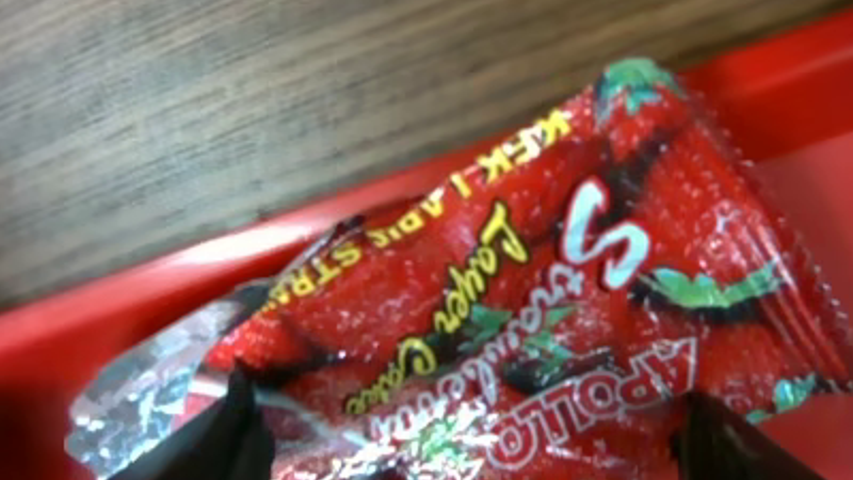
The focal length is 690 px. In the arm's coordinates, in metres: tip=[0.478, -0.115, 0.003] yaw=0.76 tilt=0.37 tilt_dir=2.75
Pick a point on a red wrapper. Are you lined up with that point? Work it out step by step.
Red wrapper: pixel (476, 350)
Going straight down, the gripper lands at: (467, 430)
Error right in the image ≈ 0.002 m
Error up in the image ≈ 0.014 m
Image right, in the arm's axes = (cos(yaw), sin(yaw)) = (cos(0.76), sin(0.76)) = (0.725, 0.689)
Image up, in the arm's axes = (-sin(yaw), cos(yaw)) = (-0.689, 0.725)
Move = error right × image right + error up × image up = 0.002 × (0.725, 0.689) + 0.014 × (-0.689, 0.725) = (-0.008, 0.012) m
Target = tip + move = (0.478, -0.115) + (-0.008, 0.012) = (0.470, -0.103) m
Length of the move = √((-0.008)² + 0.012²) = 0.014 m
Lined up (within 0.02 m)? 0.014 < 0.02, so yes
